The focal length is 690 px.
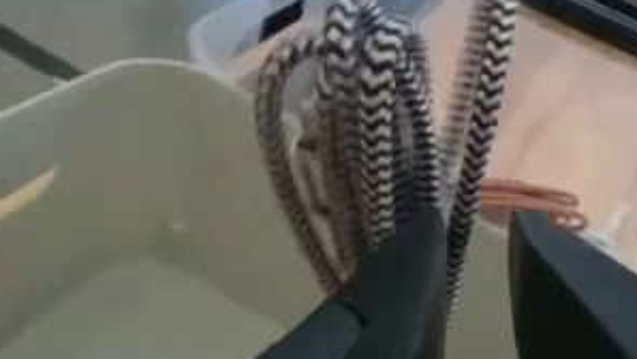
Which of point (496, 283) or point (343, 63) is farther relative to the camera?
point (496, 283)

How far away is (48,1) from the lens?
191.6 centimetres

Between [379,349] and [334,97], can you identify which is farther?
[334,97]

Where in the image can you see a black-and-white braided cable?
(368, 129)

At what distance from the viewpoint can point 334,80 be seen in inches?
4.26

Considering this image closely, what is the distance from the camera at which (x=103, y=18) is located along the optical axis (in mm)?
1912

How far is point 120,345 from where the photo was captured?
0.768ft

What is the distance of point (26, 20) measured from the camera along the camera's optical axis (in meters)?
1.833

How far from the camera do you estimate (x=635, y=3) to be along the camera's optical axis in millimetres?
542

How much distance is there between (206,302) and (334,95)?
157 mm

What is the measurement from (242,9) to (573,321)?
0.211m

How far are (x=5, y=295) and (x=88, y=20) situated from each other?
5.914 feet

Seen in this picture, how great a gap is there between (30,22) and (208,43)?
5.779ft

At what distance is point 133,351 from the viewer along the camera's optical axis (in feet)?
0.765

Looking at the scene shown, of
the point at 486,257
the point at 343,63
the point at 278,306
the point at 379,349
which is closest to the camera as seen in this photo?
the point at 379,349

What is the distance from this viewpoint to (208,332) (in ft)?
0.795

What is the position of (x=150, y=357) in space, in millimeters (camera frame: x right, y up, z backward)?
(-52, -56, -233)

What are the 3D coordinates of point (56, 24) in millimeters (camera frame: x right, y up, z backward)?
(-660, 400, -1848)
